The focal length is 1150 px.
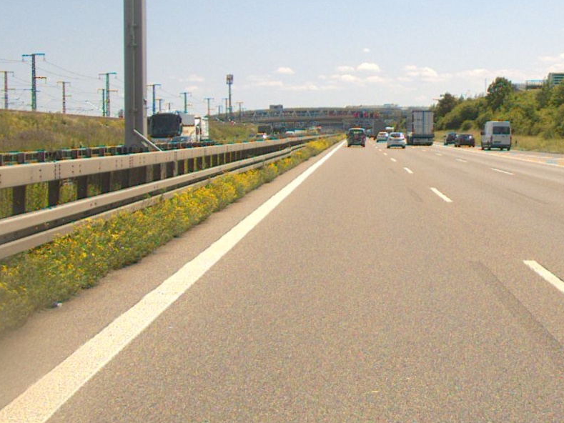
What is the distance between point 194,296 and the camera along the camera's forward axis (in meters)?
10.5

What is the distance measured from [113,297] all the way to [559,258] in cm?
568

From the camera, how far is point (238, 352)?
807 centimetres

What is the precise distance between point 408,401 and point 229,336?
239 cm

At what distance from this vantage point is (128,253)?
512 inches

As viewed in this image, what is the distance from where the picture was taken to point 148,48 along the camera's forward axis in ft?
82.1

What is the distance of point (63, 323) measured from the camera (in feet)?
30.1

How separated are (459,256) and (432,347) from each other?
19.2 feet

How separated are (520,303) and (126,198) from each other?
6.64 meters

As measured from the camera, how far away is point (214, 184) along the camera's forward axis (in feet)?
73.1

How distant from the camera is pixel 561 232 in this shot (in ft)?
55.2

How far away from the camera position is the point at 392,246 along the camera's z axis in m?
15.1

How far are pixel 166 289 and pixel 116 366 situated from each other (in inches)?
137

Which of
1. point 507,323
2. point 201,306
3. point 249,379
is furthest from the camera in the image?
point 201,306

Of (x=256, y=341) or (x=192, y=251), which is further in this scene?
(x=192, y=251)

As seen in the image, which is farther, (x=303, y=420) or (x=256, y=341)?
(x=256, y=341)

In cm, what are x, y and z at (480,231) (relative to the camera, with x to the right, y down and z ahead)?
(292, 29, 1689)

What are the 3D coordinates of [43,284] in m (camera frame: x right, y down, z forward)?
(-1.99, 0.58, 9.98)

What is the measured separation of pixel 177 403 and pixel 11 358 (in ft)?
5.87

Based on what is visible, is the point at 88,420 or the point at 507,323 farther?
the point at 507,323

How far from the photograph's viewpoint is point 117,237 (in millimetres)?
12781

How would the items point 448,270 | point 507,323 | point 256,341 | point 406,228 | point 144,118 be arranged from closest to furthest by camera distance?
point 256,341 → point 507,323 → point 448,270 → point 406,228 → point 144,118

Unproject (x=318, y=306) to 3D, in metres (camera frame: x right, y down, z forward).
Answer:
(0.31, 0.77, 9.91)
